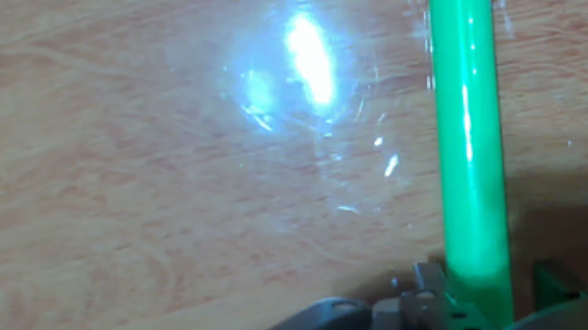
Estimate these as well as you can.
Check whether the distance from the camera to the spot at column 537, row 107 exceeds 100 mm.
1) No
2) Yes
2

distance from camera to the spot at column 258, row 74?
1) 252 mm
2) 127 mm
1

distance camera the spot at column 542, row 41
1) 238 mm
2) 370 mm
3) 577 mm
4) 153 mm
1

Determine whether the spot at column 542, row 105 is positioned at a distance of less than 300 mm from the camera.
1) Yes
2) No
1

